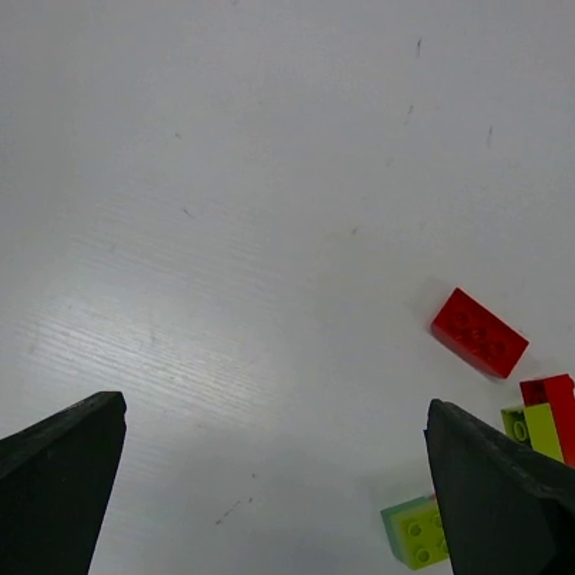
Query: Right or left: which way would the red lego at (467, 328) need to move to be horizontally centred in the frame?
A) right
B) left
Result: B
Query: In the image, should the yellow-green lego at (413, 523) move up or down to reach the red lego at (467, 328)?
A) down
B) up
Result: B
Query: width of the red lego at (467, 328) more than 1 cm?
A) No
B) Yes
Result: B
